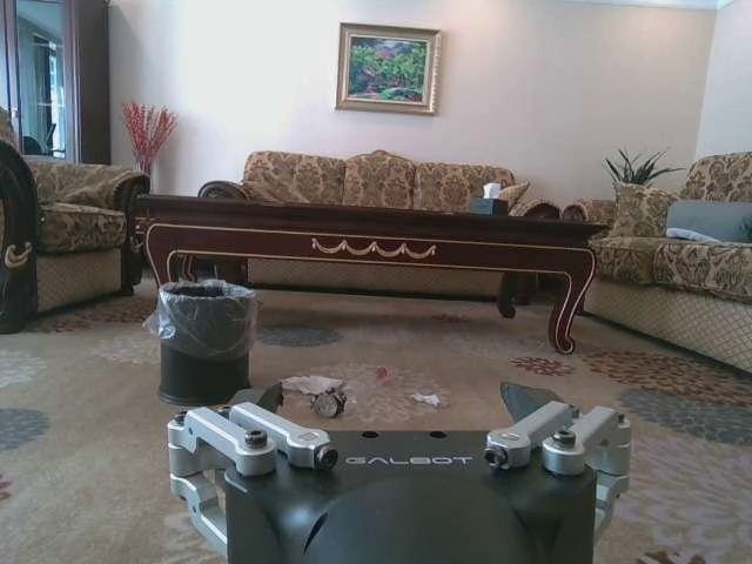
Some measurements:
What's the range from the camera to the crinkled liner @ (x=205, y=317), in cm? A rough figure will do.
around 106 centimetres
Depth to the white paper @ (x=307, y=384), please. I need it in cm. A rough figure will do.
around 123 centimetres
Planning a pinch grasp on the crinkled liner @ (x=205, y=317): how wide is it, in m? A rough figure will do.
around 0.23 metres
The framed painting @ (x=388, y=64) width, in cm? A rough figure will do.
around 79 centimetres
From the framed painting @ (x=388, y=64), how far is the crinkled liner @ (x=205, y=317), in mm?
around 3158 millimetres
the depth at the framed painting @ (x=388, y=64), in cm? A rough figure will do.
around 359 centimetres
